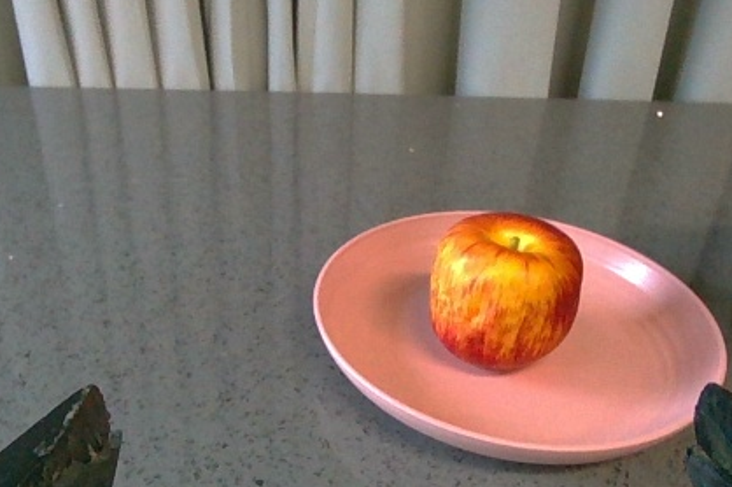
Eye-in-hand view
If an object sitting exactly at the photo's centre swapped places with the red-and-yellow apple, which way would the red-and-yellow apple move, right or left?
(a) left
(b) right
(a)
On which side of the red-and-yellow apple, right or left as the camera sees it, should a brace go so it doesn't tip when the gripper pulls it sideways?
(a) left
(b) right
(a)
